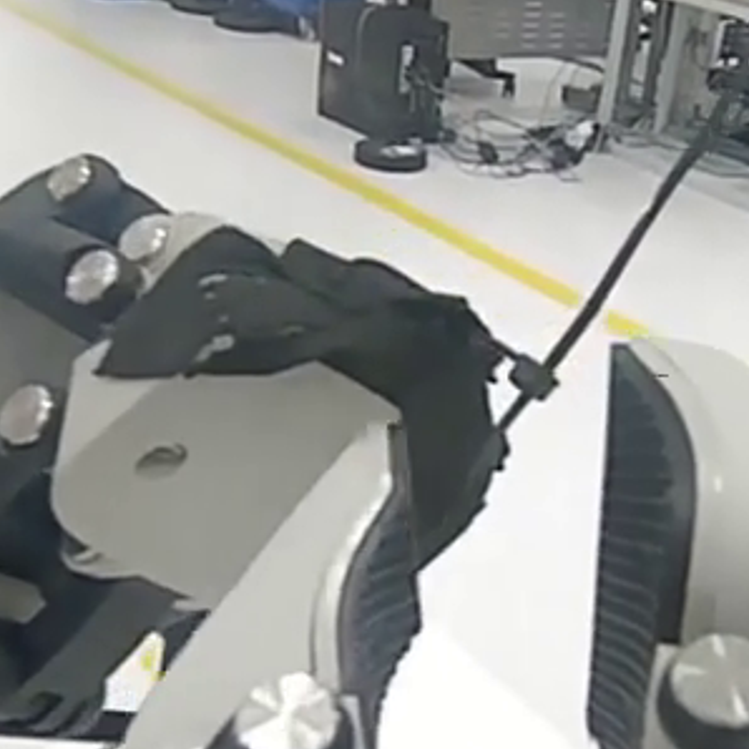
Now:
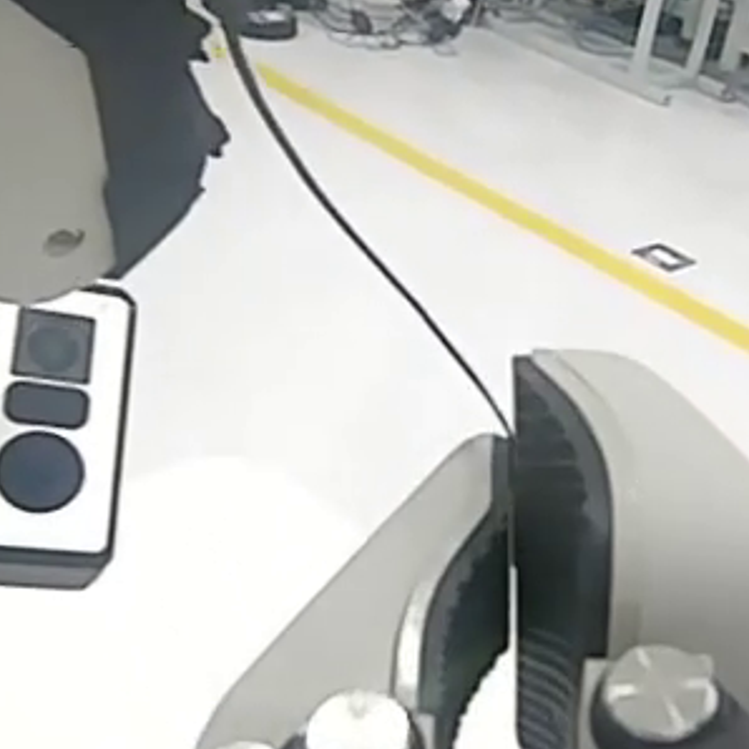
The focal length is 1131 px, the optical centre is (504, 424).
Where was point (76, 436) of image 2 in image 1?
moved
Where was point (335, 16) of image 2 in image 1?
[463, 147]
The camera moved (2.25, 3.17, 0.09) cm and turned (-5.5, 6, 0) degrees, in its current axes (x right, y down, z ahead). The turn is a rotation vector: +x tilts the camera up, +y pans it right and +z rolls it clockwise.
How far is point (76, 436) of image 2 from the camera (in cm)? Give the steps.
In image 1: it moved, so can't triangulate
Estimated depth ≈ 25.2 cm
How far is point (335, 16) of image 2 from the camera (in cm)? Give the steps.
In image 1: (463, 147)
Lens distortion: small
With the camera's turn undone = (463, 147) rotated by (5.5, -6, 0) degrees = (340, 25)
Disparity in y = 25 - 16 = 9 px, too small to triangulate
Estimated depth ≈ 375.7 cm
